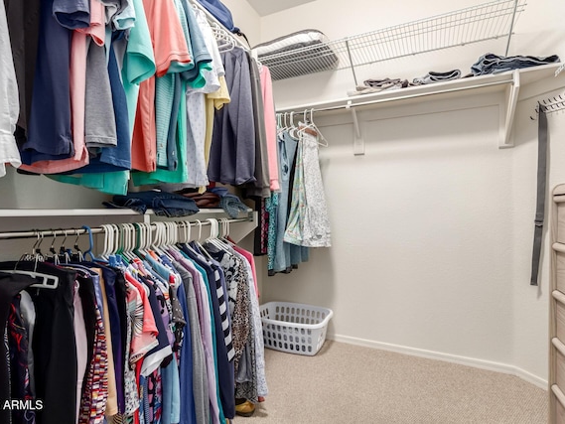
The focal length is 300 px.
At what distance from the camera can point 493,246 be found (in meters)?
1.84

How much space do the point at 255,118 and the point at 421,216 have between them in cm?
129

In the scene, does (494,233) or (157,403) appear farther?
(494,233)

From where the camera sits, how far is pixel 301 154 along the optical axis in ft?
6.49

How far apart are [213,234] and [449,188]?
4.96 ft

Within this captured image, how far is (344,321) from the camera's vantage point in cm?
225

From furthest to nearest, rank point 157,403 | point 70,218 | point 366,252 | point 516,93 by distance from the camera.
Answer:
point 366,252
point 516,93
point 70,218
point 157,403

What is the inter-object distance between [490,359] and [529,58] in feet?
5.71

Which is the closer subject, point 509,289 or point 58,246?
point 58,246

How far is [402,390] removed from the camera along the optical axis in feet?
5.40

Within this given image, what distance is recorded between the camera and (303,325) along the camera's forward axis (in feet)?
6.51

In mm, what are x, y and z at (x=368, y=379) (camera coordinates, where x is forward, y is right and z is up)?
(1753, 504, -976)

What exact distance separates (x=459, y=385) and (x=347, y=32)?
2395 mm

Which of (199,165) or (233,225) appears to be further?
(233,225)

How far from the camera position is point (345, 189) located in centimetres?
222

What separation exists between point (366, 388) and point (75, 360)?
1479 millimetres

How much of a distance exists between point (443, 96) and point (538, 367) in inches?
65.9

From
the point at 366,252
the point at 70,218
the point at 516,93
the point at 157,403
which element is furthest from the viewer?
the point at 366,252

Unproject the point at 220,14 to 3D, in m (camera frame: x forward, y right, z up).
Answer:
(1.58, -0.32, 1.03)

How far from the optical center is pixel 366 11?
2.13 meters

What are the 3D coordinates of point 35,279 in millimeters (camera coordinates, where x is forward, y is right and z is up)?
(733, -583, -160)

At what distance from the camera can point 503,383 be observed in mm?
1692

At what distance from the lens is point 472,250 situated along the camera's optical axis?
1.89 m
